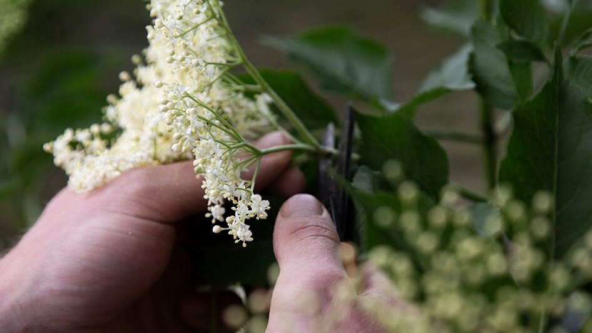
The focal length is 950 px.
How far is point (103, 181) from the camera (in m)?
0.34
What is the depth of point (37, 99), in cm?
53.3
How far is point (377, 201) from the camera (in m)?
0.29
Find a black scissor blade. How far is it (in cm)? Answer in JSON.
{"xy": [325, 168], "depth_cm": 33.9}
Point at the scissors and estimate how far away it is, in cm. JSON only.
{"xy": [342, 171], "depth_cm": 32.1}
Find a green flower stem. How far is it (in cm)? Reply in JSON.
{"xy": [298, 149], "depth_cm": 33.4}
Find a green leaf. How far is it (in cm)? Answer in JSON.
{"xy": [341, 61], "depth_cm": 41.9}
